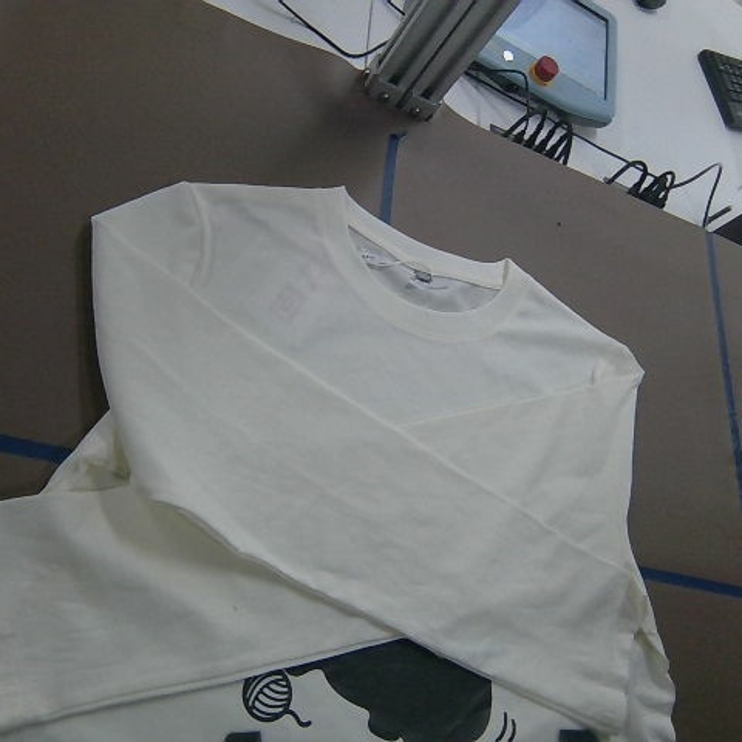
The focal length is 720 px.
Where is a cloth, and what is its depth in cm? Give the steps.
Pixel: (364, 441)
Opposite edges: (313, 658), (319, 190)
Span in the image = sqrt((319 - 313)^2 + (658 - 190)^2) = 468 px
True span ≈ 34.9 cm
Distance = focal length * true span / span in the image = 720 * 34.9 / 468 = 53.7 cm
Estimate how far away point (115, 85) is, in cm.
52.9
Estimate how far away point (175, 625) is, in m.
0.418
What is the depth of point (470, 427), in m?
0.564
